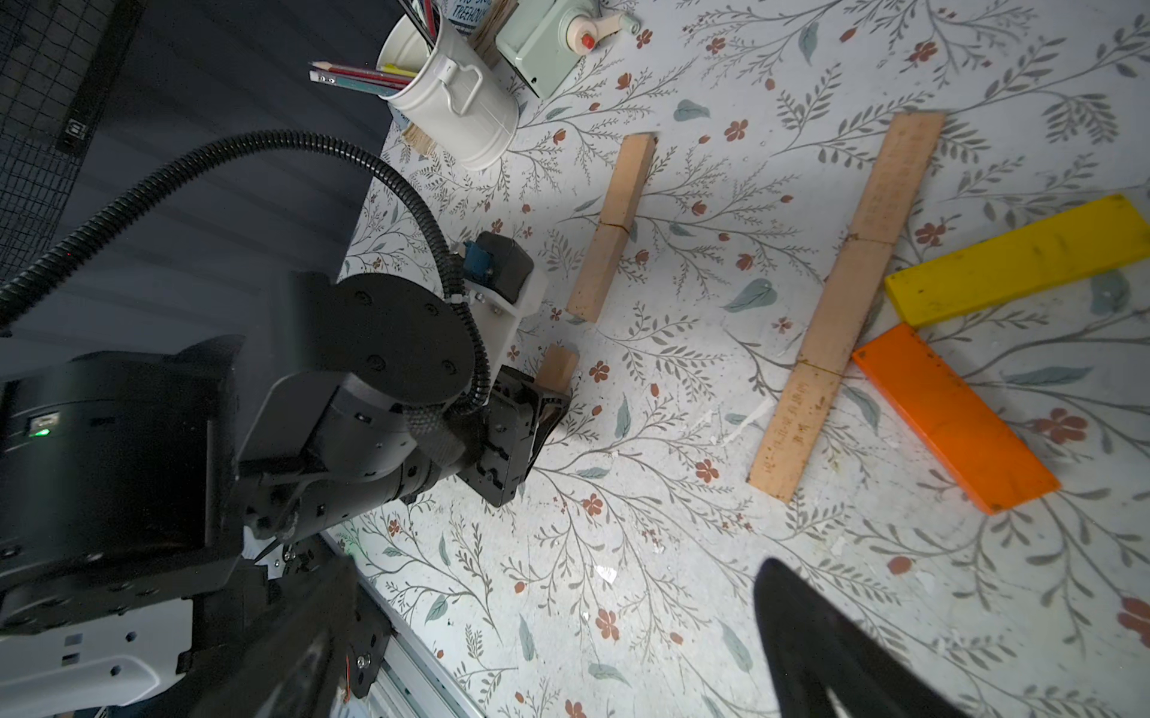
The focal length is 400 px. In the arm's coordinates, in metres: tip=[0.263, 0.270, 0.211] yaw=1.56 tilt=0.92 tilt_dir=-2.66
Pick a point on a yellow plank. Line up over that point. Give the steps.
Yellow plank: pixel (1015, 267)
Where the gripper would land: (727, 527)
Offset right in the image ≈ 0.153 m
Offset up in the image ≈ 0.120 m
Image right, in the arm's axes = (cos(yaw), sin(yaw)) = (cos(1.56), sin(1.56)) = (0.011, 1.000)
Image up, in the arm's axes = (-sin(yaw), cos(yaw)) = (-1.000, 0.011)
Move = offset right * image right + offset up * image up = 0.153 * (0.011, 1.000) + 0.120 * (-1.000, 0.011) = (-0.118, 0.154) m
Target = tip + move = (0.263, 0.270) + (-0.118, 0.154) = (0.145, 0.424) m
Distance to move = sqrt((-0.118)^2 + 0.154^2) = 0.194 m
Lined up before moving (within 0.02 m)? 0.194 >= 0.02, so no
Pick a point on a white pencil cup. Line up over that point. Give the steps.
White pencil cup: pixel (455, 106)
Where the gripper would land: (727, 527)
Offset right in the image ≈ -0.181 m
Offset up in the image ≈ 0.339 m
Image right, in the arm's axes = (cos(yaw), sin(yaw)) = (cos(1.56), sin(1.56)) = (0.011, 1.000)
Image up, in the arm's axes = (-sin(yaw), cos(yaw)) = (-1.000, 0.011)
Move = offset right * image right + offset up * image up = -0.181 * (0.011, 1.000) + 0.339 * (-1.000, 0.011) = (-0.341, -0.177) m
Target = tip + move = (0.263, 0.270) + (-0.341, -0.177) = (-0.078, 0.093) m
Distance to move = sqrt((-0.341)^2 + (-0.177)^2) = 0.384 m
Lined up before moving (within 0.02 m)? 0.384 >= 0.02, so no
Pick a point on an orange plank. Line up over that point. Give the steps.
Orange plank: pixel (952, 422)
Where the gripper would land: (727, 527)
Offset right in the image ≈ 0.114 m
Offset up in the image ≈ 0.051 m
Image right, in the arm's axes = (cos(yaw), sin(yaw)) = (cos(1.56), sin(1.56)) = (0.011, 1.000)
Image up, in the arm's axes = (-sin(yaw), cos(yaw)) = (-1.000, 0.011)
Move = offset right * image right + offset up * image up = 0.114 * (0.011, 1.000) + 0.051 * (-1.000, 0.011) = (-0.050, 0.115) m
Target = tip + move = (0.263, 0.270) + (-0.050, 0.115) = (0.213, 0.385) m
Distance to move = sqrt((-0.050)^2 + 0.115^2) = 0.125 m
Lined up before moving (within 0.02 m)? 0.125 >= 0.02, so no
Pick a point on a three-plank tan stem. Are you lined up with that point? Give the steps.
Three-plank tan stem: pixel (846, 298)
Where the gripper would land: (727, 527)
Offset right in the image ≈ 0.084 m
Offset up in the image ≈ 0.121 m
Image right, in the arm's axes = (cos(yaw), sin(yaw)) = (cos(1.56), sin(1.56)) = (0.011, 1.000)
Image up, in the arm's axes = (-sin(yaw), cos(yaw)) = (-1.000, 0.011)
Move = offset right * image right + offset up * image up = 0.084 * (0.011, 1.000) + 0.121 * (-1.000, 0.011) = (-0.120, 0.085) m
Target = tip + move = (0.263, 0.270) + (-0.120, 0.085) = (0.143, 0.355) m
Distance to move = sqrt((-0.120)^2 + 0.085^2) = 0.147 m
Lined up (within 0.02 m)? 0.147 >= 0.02, so no
